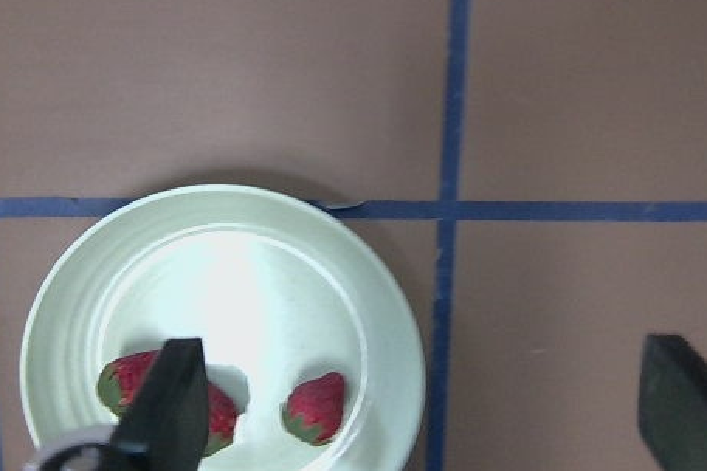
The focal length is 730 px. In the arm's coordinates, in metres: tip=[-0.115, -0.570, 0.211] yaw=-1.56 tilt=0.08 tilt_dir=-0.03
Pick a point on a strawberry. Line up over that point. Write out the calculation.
Strawberry: at (313, 408)
Going straight down, the gripper lands at: (400, 211)
Gap right in the image: about -0.043 m
Gap up in the image: about -0.090 m
Image right, in the arm's axes = (cos(yaw), sin(yaw)) = (cos(-1.56), sin(-1.56)) = (0.011, -1.000)
Image up, in the arm's axes = (-sin(yaw), cos(yaw)) = (1.000, 0.011)
Move = gap right * image right + gap up * image up = -0.043 * (0.011, -1.000) + (-0.090) * (1.000, 0.011) = (-0.090, 0.042) m
Goal = tip + move = (-0.115, -0.570) + (-0.090, 0.042) = (-0.205, -0.528) m
Length of the move = sqrt((-0.090)^2 + 0.042^2) = 0.099 m
Already lined up (within 0.02 m)? 0.099 >= 0.02, so no
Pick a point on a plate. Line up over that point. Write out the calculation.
Plate: at (241, 268)
Going straight down, the gripper lands at: (400, 211)
Gap right in the image: about -0.080 m
Gap up in the image: about -0.027 m
Image right, in the arm's axes = (cos(yaw), sin(yaw)) = (cos(-1.56), sin(-1.56)) = (0.011, -1.000)
Image up, in the arm's axes = (-sin(yaw), cos(yaw)) = (1.000, 0.011)
Move = gap right * image right + gap up * image up = -0.080 * (0.011, -1.000) + (-0.027) * (1.000, 0.011) = (-0.028, 0.080) m
Goal = tip + move = (-0.115, -0.570) + (-0.028, 0.080) = (-0.143, -0.490) m
Length of the move = sqrt((-0.028)^2 + 0.080^2) = 0.085 m
Already lined up (within 0.02 m)? 0.085 >= 0.02, so no
